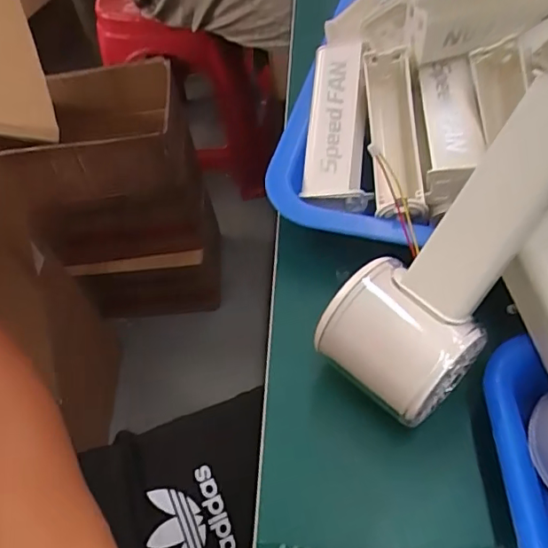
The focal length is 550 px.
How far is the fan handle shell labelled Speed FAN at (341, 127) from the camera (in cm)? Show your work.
Endpoints: (352, 42), (336, 205)
Physical size ≈ 9.6 cm
Size in pixels = √((352 - 336)² + (205 - 42)²) = 164 px
Distance = focal length · physical size / size in pixels = 550 · 9.6 / 164 = 32.2 cm
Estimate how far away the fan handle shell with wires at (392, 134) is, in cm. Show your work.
Endpoints: (399, 49), (413, 217)
Physical size ≈ 9.6 cm
Size in pixels = √((413 - 399)² + (217 - 49)²) = 169 px
Distance = focal length · physical size / size in pixels = 550 · 9.6 / 169 = 31.2 cm
